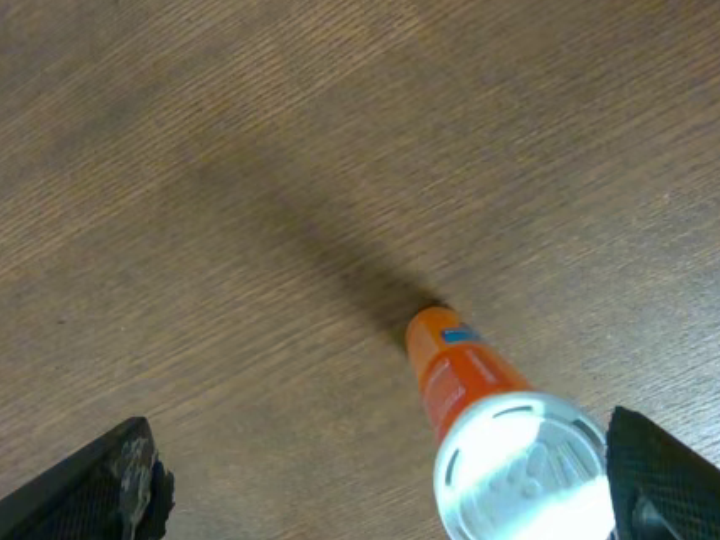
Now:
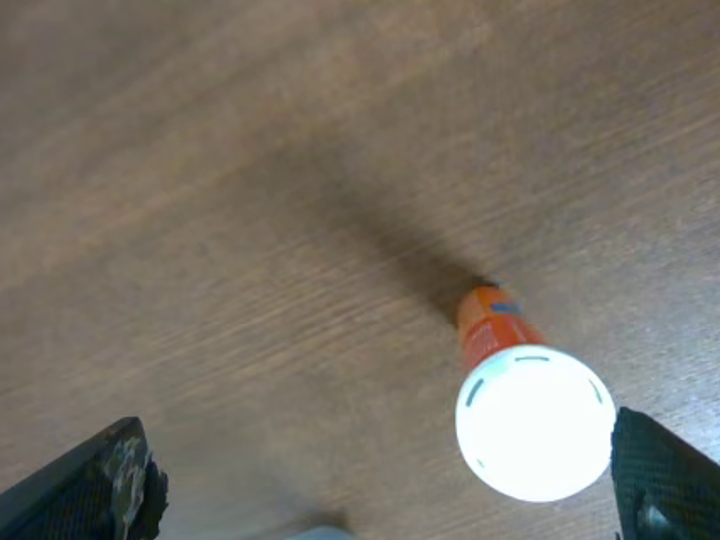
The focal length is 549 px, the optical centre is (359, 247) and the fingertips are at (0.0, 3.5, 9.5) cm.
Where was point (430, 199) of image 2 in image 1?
[370, 210]
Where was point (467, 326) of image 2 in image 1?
[422, 361]
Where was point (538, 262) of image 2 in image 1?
[489, 271]
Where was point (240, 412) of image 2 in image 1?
[179, 452]
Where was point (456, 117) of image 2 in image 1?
[391, 119]
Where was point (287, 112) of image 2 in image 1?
[210, 123]
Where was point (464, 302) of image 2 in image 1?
[412, 327]
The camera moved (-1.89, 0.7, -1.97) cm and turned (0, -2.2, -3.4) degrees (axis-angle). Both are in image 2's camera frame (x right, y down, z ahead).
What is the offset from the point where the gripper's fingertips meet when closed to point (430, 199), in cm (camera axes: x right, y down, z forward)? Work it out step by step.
In image 1: (370, 210)
Lens distortion: small
Corrected for the turn = (370, 210) rotated by (0, 2.2, 3.4) degrees = (393, 211)
Shift in x = 393 - 430 = -37 px
Pixels from centre = 393 - 359 = 34 px
Depth = (focal length * move right - pixels from centre * move ahead) / shift = (549 * (-1.89) - 34 * (-1.97)) / (-37) = (-1037.61 - (-66.98)) / (-37) = -970.63 / (-37) = 26.2 cm
Right of the camera = (x - centre x) * depth / focal length = (430 - 359) * 26.2 / 549 = 3.4 cm
Down from the camera = (y - centre y) * depth / focal length = (199 - 247) * 26.2 / 549 = -2.3 cm
Offset = (right, down, depth) - fingertips = (3.4, -2.3, 26.2) - (0.0, 3.5, 9.5) = (3.4, -5.8, 16.7) cm
Between the fingers? no
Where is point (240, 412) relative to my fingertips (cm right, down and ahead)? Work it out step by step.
In image 1: (179, 452)
Lens distortion: small
Corrected for the turn = (179, 452) rotated by (0, 2.2, 3.4) degrees = (190, 439)
Shift in x = 190 - 240 = -50 px
Pixels from centre = 190 - 359 = -169 px
Depth = (focal length * move right - pixels from centre * move ahead) / shift = (549 * (-1.89) - (-169) * (-1.97)) / (-50) = (-1037.61 - 332.93) / (-50) = -1370.54 / (-50) = 27.4 cm
Right of the camera = (x - centre x) * depth / focal length = (240 - 359) * 27.4 / 549 = -5.9 cm
Down from the camera = (y - centre y) * depth / focal length = (412 - 247) * 27.4 / 549 = 8.2 cm
Offset = (right, down, depth) - fingertips = (-5.9, 8.2, 27.4) - (0.0, 3.5, 9.5) = (-5.9, 4.7, 17.9) cm
Between the fingers? no
